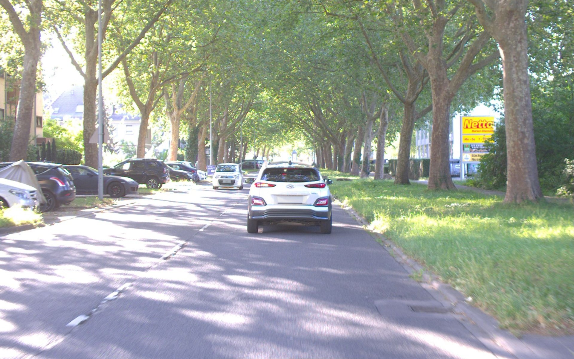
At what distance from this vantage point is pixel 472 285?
12.3 metres

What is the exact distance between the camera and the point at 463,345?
907 cm

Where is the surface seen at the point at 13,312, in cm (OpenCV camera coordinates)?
(-277, 139, 1048)

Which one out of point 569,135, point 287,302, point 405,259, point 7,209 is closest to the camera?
point 287,302

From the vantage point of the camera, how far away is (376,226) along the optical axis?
83.5 feet

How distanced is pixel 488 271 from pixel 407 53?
41.9m

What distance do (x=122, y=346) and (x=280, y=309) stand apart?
2757 mm

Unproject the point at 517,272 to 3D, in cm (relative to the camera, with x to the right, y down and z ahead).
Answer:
(284, 117, 1251)

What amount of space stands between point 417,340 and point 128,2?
47187 millimetres

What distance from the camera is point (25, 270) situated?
47.1 feet

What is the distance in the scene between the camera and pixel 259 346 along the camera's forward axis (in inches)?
350

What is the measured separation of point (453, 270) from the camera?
44.8ft

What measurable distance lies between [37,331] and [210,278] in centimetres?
476

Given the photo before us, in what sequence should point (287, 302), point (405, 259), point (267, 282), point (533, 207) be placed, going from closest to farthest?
point (287, 302)
point (267, 282)
point (405, 259)
point (533, 207)

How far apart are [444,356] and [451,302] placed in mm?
3542

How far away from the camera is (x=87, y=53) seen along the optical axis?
52.0 meters

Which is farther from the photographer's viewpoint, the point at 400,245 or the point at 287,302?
the point at 400,245

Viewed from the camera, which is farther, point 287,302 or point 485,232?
point 485,232

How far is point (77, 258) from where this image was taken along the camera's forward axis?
16207 millimetres

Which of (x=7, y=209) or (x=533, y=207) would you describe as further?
(x=533, y=207)

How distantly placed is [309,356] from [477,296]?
12.0 feet

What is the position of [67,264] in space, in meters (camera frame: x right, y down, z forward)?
(-3.27, 1.32, 15.38)

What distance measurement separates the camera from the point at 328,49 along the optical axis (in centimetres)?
6852
